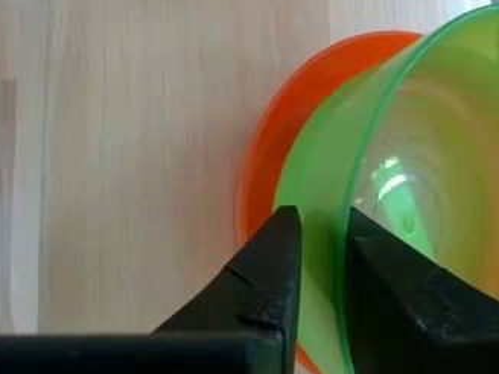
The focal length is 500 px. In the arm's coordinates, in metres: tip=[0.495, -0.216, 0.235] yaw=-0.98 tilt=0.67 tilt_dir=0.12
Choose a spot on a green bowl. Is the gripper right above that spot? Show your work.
Green bowl: pixel (472, 142)
Spot straight below the gripper: (176, 255)
Error right in the image: about 0.058 m
Error up in the image: about 0.031 m
Image right, in the arm's axes = (cos(yaw), sin(yaw)) = (cos(-0.98), sin(-0.98)) = (0.557, -0.830)
Image up, in the arm's axes = (-sin(yaw), cos(yaw)) = (0.830, 0.557)
Move = error right * image right + error up * image up = 0.058 * (0.557, -0.830) + 0.031 * (0.830, 0.557) = (0.058, -0.031) m
New position = tip + move = (0.495, -0.216) + (0.058, -0.031) = (0.553, -0.247) m
Length of the move = sqrt(0.058^2 + (-0.031)^2) = 0.066 m
Lined up (within 0.02 m)? 0.066 >= 0.02, so no
